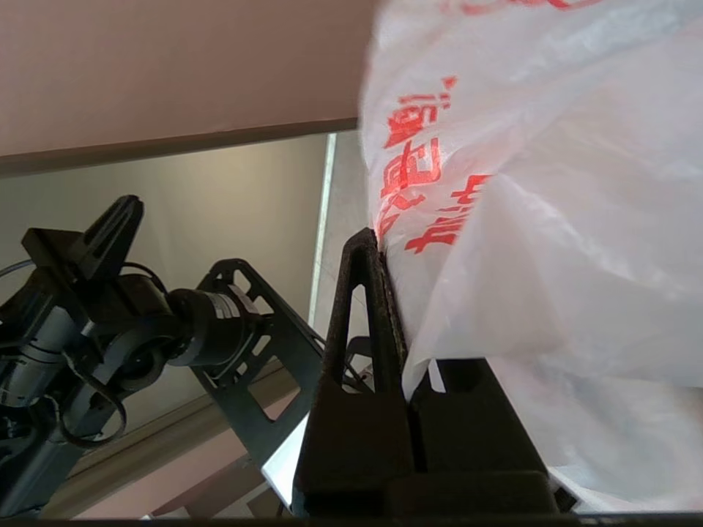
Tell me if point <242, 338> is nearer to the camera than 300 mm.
no

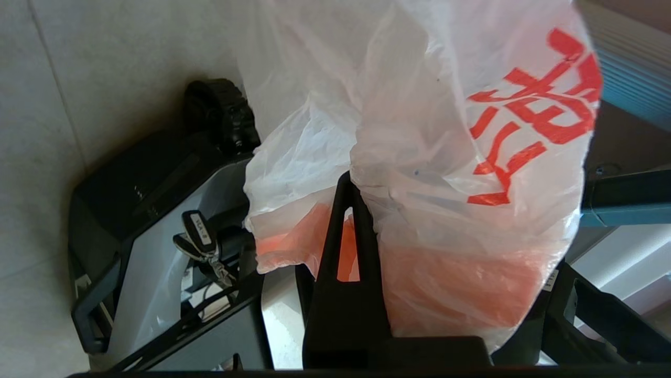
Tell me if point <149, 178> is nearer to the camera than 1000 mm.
yes

